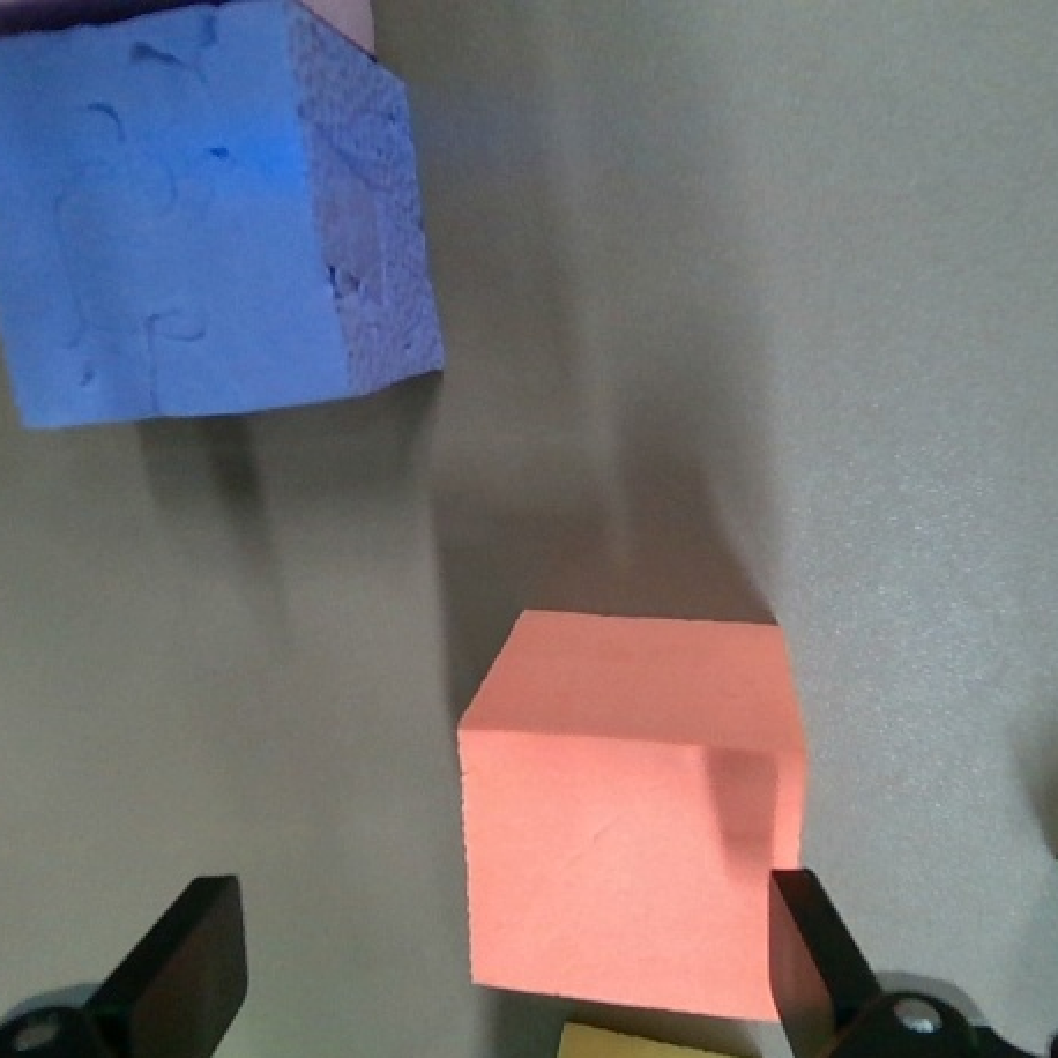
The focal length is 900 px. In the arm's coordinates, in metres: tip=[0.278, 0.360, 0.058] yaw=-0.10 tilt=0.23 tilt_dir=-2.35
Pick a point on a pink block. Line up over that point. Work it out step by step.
Pink block: pixel (631, 749)
Going straight down, the gripper lands at: (512, 867)
Gap right in the picture ~ 0.022 m
Gap up in the picture ~ 0.026 m
Picture right, in the arm's axes = (cos(yaw), sin(yaw)) = (cos(-0.10), sin(-0.10)) = (0.995, -0.100)
Picture up, in the arm's axes = (-sin(yaw), cos(yaw)) = (0.100, 0.995)
Move = gap right * picture right + gap up * picture up = 0.022 * (0.995, -0.100) + 0.026 * (0.100, 0.995) = (0.024, 0.024) m
Target = tip + move = (0.278, 0.360) + (0.024, 0.024) = (0.302, 0.384) m
Distance to move = sqrt(0.024**2 + 0.024**2) = 0.034 m
Lined up already (within 0.02 m)? 0.034 >= 0.02, so no
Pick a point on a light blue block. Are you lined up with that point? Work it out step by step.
Light blue block: pixel (188, 179)
Going straight down, the gripper lands at: (512, 867)
Gap right in the picture ~ -0.046 m
Gap up in the picture ~ 0.121 m
Picture right, in the arm's axes = (cos(yaw), sin(yaw)) = (cos(-0.10), sin(-0.10)) = (0.995, -0.100)
Picture up, in the arm's axes = (-sin(yaw), cos(yaw)) = (0.100, 0.995)
Move = gap right * picture right + gap up * picture up = -0.046 * (0.995, -0.100) + 0.121 * (0.100, 0.995) = (-0.034, 0.125) m
Target = tip + move = (0.278, 0.360) + (-0.034, 0.125) = (0.244, 0.485) m
Distance to move = sqrt((-0.034)**2 + 0.125**2) = 0.130 m
Lined up (within 0.02 m)? 0.130 >= 0.02, so no
